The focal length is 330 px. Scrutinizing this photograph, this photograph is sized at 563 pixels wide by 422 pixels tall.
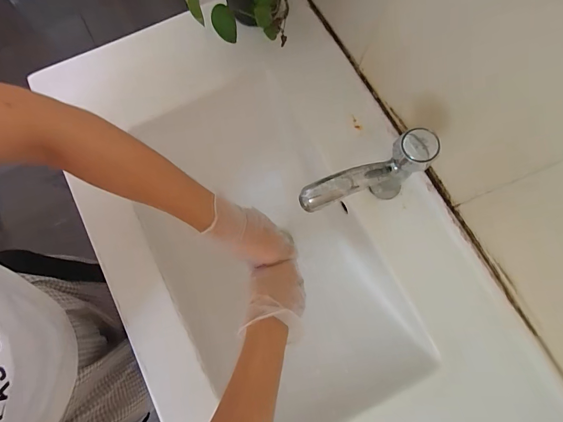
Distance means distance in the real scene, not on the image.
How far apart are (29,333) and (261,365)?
0.233 meters

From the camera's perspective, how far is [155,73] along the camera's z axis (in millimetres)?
544

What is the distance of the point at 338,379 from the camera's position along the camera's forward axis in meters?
0.446

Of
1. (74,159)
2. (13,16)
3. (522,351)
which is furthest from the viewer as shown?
(13,16)

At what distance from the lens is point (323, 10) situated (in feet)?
1.645

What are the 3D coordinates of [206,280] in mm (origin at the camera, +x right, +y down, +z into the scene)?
(-121, 109, 513)

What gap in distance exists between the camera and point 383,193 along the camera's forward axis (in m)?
0.464

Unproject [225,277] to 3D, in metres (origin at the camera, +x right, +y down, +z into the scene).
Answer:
(-0.091, 0.105, 0.514)

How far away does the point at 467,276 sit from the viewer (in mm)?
444

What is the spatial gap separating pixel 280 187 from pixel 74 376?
0.378 meters

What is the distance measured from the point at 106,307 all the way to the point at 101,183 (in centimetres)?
31.1

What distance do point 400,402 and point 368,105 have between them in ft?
1.305

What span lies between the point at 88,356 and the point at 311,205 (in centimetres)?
36.0

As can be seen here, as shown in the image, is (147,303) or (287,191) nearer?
(147,303)

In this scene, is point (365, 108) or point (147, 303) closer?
point (147, 303)

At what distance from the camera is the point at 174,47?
52.9 centimetres

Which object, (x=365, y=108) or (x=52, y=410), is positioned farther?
(x=365, y=108)

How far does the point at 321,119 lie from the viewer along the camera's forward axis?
505 millimetres

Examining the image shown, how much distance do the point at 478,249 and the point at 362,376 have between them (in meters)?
0.228

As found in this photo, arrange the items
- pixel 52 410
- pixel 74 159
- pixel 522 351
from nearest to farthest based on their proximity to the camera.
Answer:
pixel 74 159
pixel 52 410
pixel 522 351

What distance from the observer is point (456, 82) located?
0.386 m

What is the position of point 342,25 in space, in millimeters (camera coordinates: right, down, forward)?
(88, -274, 491)

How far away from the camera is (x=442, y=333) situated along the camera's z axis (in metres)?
0.436
